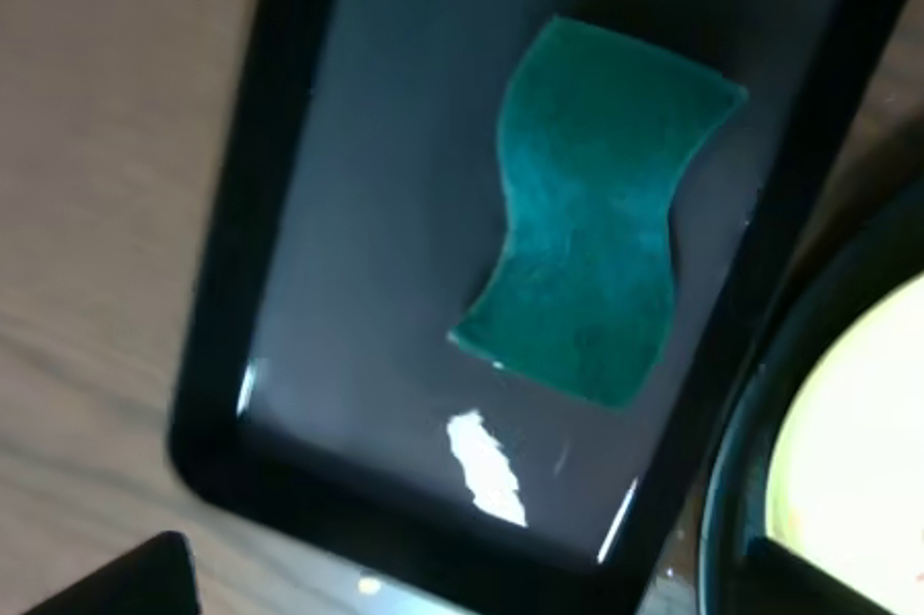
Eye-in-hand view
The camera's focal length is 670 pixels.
Estimate how much forward motion is left before the fingertips draw even with the small rectangular dark tray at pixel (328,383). [cm]
17.3 cm
Say whether the small rectangular dark tray is left of the gripper. Reply YES or NO.
YES
The sponge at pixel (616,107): nearer than 35 cm to the end effector's fingertips? Reply YES or NO.
YES
